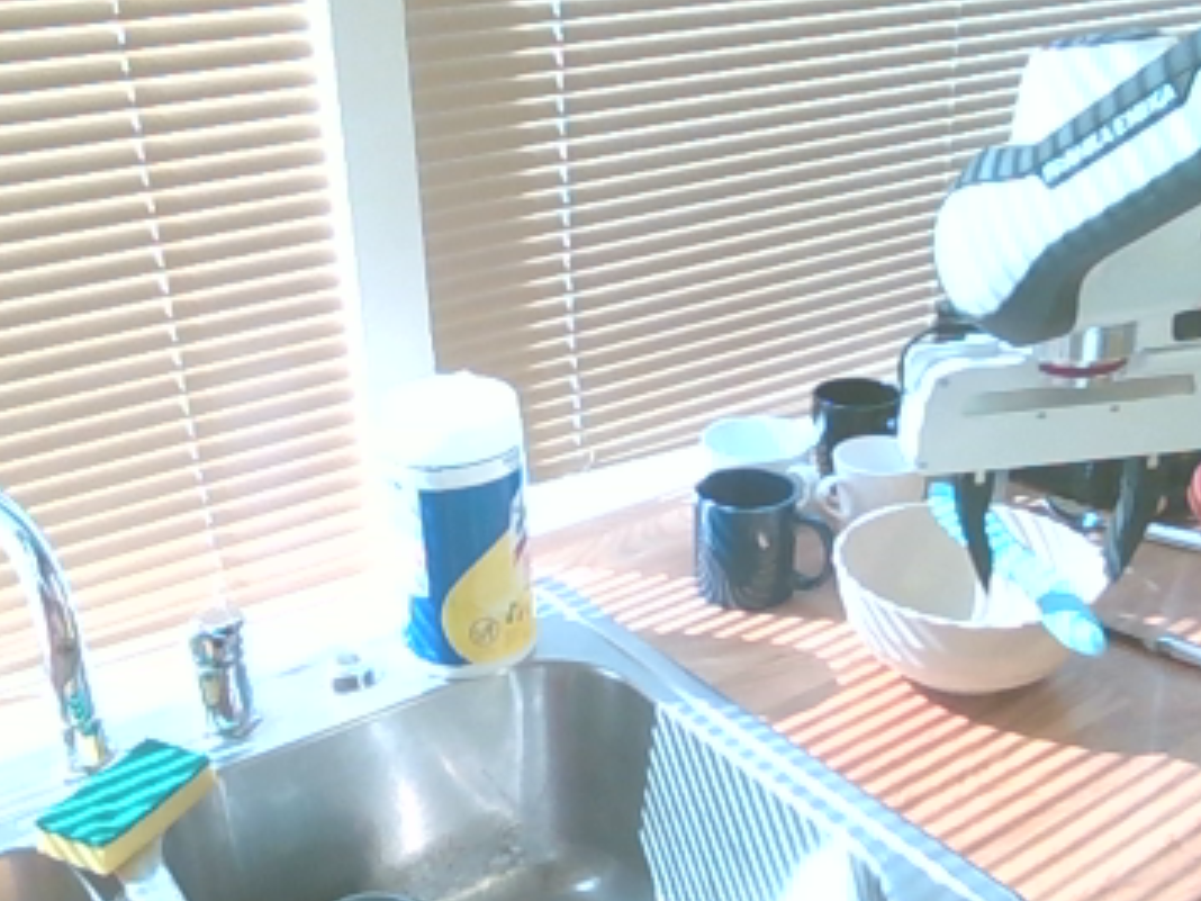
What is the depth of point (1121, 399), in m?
0.79
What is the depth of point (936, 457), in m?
0.81
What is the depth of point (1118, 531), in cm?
84.7
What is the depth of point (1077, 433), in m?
0.80
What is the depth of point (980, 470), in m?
0.82
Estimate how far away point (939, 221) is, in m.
0.66
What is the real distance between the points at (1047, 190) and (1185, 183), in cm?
7.4
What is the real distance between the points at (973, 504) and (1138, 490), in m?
0.10
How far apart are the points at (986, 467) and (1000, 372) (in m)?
0.07
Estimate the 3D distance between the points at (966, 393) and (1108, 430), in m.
0.09
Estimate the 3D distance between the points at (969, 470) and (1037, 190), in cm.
26.2
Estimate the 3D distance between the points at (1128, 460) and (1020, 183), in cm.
29.2
